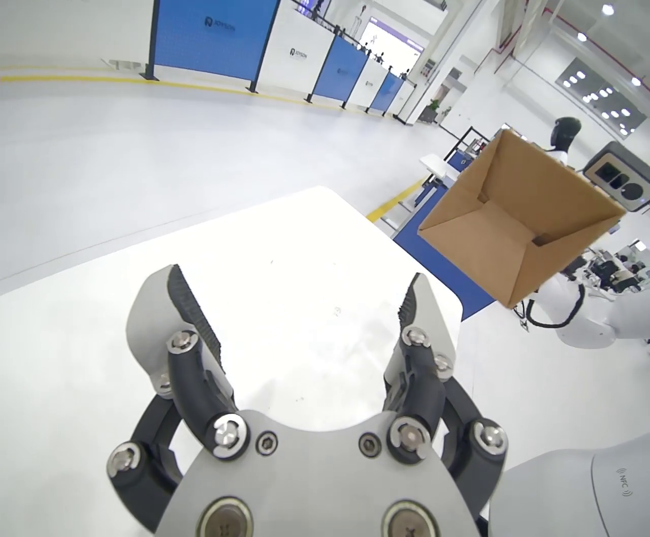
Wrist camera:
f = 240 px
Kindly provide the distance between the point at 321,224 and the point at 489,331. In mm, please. ~2367 mm
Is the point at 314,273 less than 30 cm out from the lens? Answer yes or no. No.
